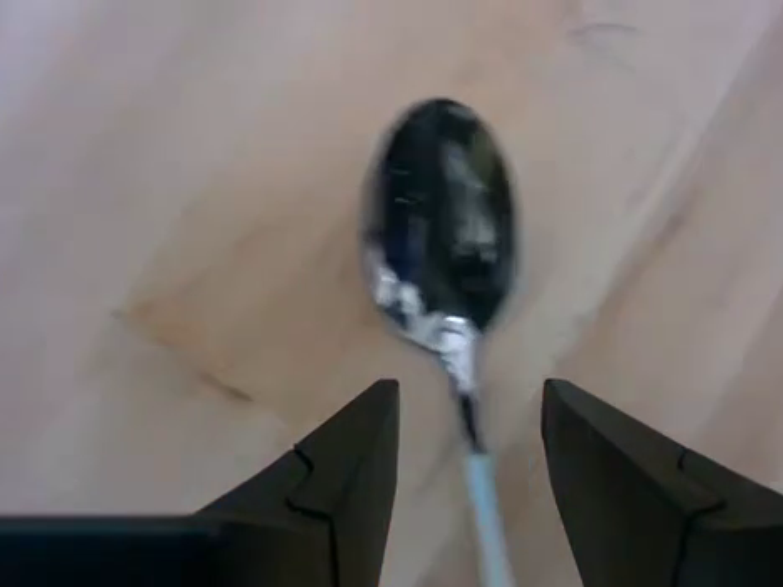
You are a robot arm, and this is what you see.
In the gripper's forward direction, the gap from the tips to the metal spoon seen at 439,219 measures 0.006 m.
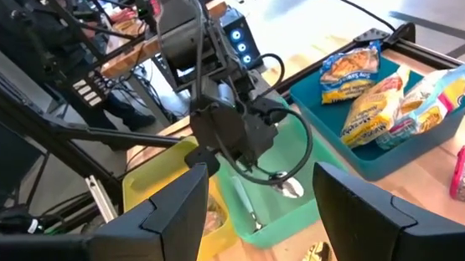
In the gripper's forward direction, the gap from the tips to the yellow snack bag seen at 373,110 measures 0.306 m.
